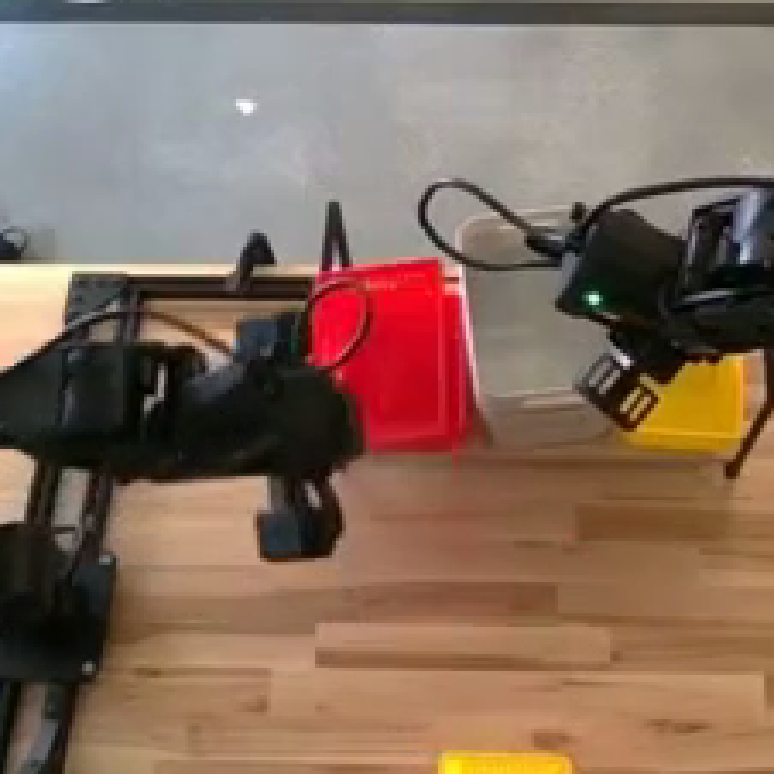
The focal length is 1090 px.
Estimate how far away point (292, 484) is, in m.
0.823
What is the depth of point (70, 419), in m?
0.656
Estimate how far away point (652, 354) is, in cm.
77.8
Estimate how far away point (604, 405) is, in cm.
77.2
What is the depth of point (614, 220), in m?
0.641
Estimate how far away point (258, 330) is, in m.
0.815
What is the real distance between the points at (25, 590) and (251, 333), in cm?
29.9
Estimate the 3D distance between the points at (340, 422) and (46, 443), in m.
0.193
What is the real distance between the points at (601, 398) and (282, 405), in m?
0.225
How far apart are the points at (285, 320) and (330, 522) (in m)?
0.153
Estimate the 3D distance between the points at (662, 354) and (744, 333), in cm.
13.5
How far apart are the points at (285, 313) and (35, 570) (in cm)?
32.6
